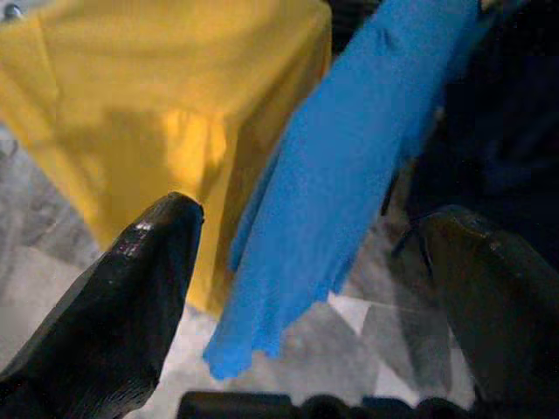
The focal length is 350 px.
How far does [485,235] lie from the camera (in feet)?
0.252

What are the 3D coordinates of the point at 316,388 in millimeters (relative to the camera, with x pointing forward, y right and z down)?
(744, 71, 386)

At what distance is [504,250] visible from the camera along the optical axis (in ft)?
0.235

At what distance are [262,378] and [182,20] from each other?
692 millimetres

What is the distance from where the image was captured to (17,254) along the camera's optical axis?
33.52 inches

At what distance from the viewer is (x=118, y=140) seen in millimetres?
266

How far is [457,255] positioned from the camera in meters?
0.085

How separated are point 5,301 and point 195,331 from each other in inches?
16.59

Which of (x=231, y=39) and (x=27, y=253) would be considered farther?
(x=27, y=253)

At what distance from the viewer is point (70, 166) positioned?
0.799ft

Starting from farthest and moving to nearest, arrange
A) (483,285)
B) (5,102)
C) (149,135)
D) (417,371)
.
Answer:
(417,371) > (149,135) > (5,102) > (483,285)

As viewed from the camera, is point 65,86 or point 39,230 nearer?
point 65,86

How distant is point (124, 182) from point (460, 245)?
0.269 metres

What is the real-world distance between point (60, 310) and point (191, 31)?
0.863 feet

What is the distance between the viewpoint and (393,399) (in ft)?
0.199

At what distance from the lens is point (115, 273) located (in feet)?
0.205

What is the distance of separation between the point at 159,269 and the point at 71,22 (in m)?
0.197

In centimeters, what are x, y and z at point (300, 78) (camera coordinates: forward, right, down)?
(41.5, 2.0, -14.8)

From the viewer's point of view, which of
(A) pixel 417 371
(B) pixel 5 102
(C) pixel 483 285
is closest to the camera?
(C) pixel 483 285

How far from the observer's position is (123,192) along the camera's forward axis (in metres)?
0.292

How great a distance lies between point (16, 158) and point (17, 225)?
10.80 inches

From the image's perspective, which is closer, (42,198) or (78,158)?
(78,158)

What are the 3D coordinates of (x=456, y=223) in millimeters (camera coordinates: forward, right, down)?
(86, 42, 4)
